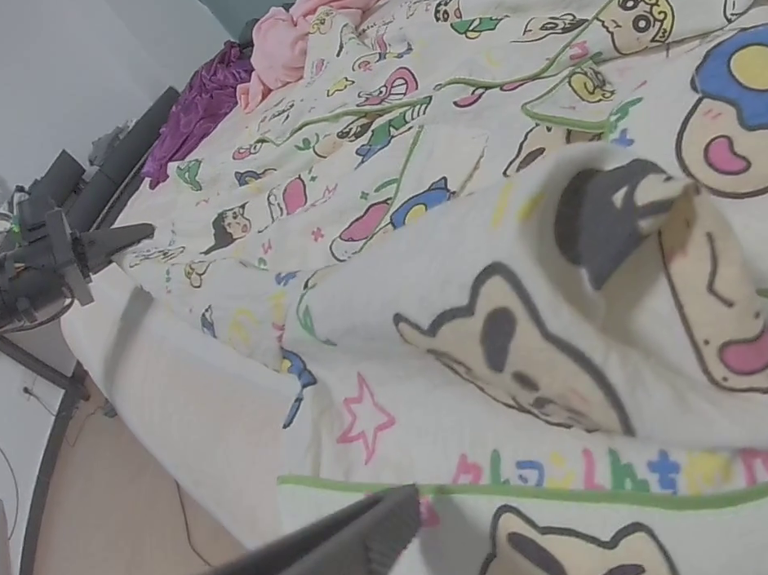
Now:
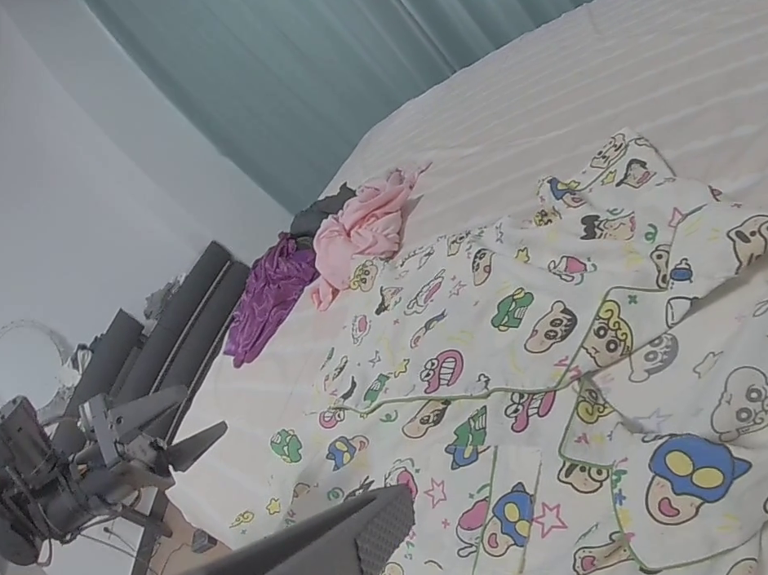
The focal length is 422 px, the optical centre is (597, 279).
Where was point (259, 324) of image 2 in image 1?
[182, 135]
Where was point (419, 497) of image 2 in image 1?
[261, 269]
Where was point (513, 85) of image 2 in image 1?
out of view
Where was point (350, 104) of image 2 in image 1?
out of view
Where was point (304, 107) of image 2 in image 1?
out of view
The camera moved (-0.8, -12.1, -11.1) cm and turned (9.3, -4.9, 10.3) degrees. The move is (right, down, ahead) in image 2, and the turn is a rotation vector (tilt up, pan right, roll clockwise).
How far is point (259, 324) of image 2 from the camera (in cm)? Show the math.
In image 1: (182, 135)
Lens distortion: too large to triangulate
Depth by eye ≈ 71.6 cm
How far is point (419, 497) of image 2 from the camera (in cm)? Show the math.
In image 1: (261, 269)
Lens distortion: too large to triangulate
Depth by eye ≈ 30.3 cm
